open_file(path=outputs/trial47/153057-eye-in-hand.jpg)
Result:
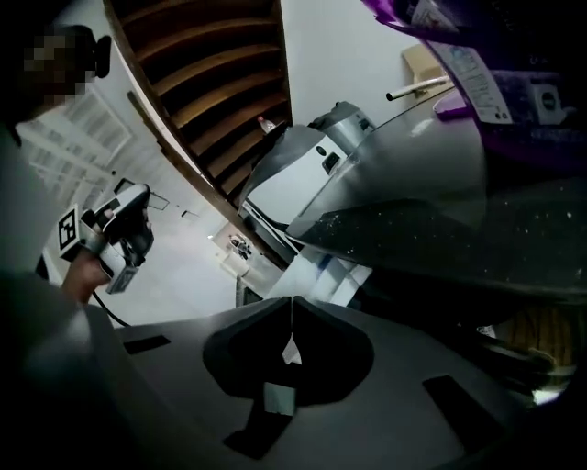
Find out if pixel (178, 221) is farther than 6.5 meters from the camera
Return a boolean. false
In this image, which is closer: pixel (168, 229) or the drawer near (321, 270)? the drawer near (321, 270)
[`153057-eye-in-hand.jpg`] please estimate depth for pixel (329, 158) 0.55 meters
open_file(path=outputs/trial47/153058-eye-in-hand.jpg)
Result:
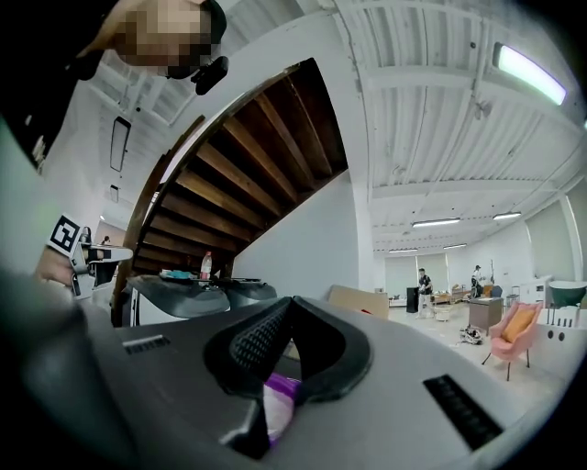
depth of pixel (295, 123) 0.99 meters
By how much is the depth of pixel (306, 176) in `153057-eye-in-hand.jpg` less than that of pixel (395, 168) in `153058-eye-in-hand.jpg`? 1.05 meters
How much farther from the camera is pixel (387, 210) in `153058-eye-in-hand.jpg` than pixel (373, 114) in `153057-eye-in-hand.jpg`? 1.59 meters
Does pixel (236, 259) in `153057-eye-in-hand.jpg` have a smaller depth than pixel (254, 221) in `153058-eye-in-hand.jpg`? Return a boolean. false
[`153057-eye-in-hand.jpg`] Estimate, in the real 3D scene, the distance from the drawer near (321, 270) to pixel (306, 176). 0.39 meters
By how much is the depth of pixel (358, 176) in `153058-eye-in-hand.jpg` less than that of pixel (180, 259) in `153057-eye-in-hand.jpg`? 0.84 meters
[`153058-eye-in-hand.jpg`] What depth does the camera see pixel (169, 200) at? 0.95 meters
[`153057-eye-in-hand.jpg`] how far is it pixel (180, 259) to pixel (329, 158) 3.19 meters
